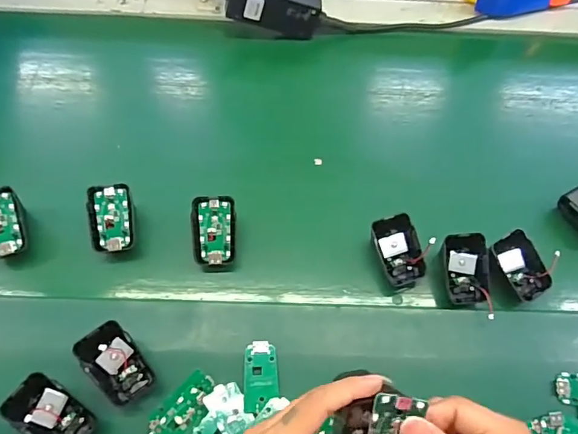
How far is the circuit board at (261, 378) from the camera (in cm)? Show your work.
Endpoints: (256, 341), (255, 416)
Physical size: about 6.9 cm
Size in the image = sqrt((256 - 255)^2 + (416 - 341)^2) = 75 px
Focal length: about 470 px
Depth = focal length * physical size / size in the image = 470 * 6.9 / 75 = 43.2 cm
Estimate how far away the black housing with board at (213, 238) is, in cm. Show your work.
Endpoints: (213, 196), (213, 271)
Physical size: about 7.6 cm
Size in the image = 271 - 196 = 75 px
Depth = focal length * physical size / size in the image = 470 * 7.6 / 75 = 47.6 cm
